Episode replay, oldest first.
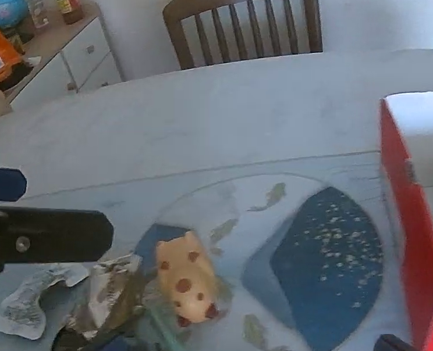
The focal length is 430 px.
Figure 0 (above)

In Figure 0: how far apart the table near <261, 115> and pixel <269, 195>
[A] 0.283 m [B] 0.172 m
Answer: B
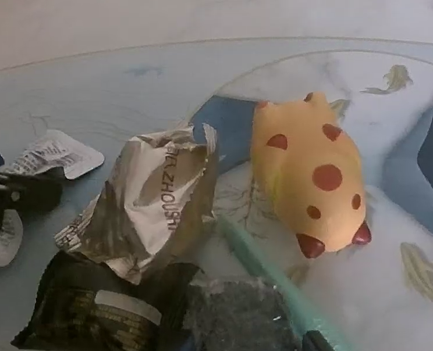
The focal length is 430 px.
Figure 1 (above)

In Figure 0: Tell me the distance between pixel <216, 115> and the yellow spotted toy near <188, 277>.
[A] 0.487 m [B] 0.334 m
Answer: B
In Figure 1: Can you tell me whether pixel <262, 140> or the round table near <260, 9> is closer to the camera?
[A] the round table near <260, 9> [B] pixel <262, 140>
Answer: B
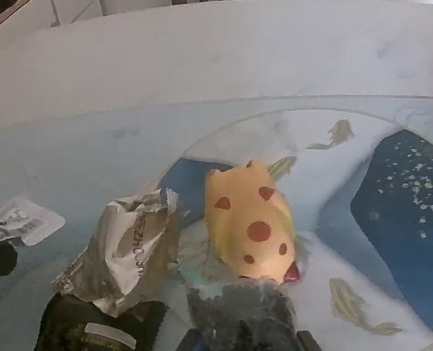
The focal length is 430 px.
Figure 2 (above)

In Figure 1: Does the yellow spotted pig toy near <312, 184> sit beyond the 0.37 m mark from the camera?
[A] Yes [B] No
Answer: B
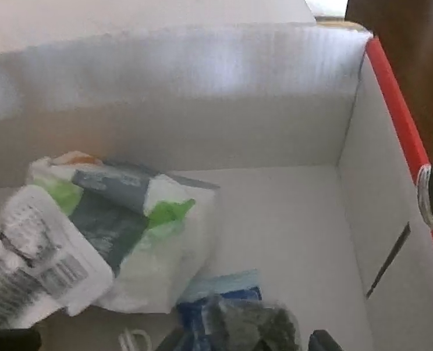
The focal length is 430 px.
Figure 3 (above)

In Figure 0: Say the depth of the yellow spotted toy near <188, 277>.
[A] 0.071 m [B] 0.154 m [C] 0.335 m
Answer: C
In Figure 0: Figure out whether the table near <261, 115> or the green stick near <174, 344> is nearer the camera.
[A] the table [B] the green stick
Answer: B
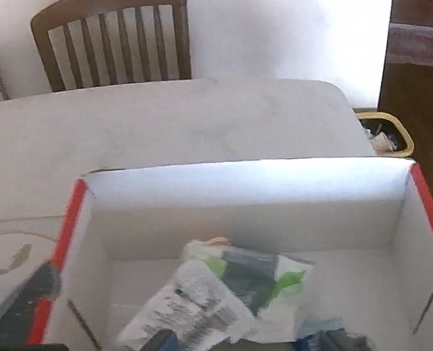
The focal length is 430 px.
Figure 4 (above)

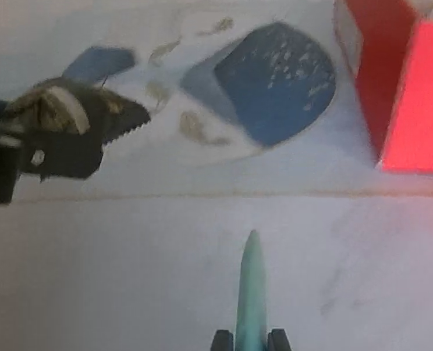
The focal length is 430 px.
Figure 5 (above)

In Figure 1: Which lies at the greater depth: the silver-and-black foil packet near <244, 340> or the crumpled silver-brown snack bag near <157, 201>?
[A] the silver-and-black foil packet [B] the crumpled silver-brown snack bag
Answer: B
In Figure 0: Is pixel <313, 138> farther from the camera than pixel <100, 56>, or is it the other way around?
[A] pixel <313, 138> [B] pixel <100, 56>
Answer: B
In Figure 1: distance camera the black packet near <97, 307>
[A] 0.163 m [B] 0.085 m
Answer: A
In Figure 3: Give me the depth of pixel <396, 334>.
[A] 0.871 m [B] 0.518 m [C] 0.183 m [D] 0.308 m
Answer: C
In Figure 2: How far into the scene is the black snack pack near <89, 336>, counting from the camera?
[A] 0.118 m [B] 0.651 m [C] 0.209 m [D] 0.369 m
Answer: C
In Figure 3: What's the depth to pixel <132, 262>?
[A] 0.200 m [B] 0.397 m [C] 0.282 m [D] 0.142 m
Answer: A
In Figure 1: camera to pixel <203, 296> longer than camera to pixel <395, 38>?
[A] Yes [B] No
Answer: B
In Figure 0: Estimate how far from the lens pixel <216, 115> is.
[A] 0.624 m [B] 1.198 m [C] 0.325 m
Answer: A
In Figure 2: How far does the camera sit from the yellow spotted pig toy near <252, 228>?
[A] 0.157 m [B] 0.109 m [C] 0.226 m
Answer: C
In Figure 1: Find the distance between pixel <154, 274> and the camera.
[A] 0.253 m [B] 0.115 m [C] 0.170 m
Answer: C
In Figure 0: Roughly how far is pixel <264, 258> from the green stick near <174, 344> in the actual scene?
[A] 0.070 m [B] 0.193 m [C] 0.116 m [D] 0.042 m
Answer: C
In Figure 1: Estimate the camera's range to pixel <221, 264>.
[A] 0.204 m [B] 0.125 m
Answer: A
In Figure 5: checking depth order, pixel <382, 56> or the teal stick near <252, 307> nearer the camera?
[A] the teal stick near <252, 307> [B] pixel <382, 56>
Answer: A
